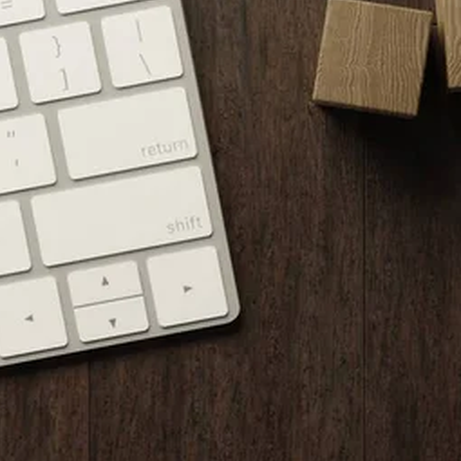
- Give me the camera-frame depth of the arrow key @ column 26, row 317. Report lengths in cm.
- I'd say 40.3 centimeters.
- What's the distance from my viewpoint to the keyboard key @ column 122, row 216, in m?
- Close to 0.403 meters.
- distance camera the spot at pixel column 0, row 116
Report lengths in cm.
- Roughly 40.2 centimeters from the viewpoint.
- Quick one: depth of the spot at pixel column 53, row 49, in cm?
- Around 40.2 centimeters.
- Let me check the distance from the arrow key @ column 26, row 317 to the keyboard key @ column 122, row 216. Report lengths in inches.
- About 1.2 inches, straight-line.
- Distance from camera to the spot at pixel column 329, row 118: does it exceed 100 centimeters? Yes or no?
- No.
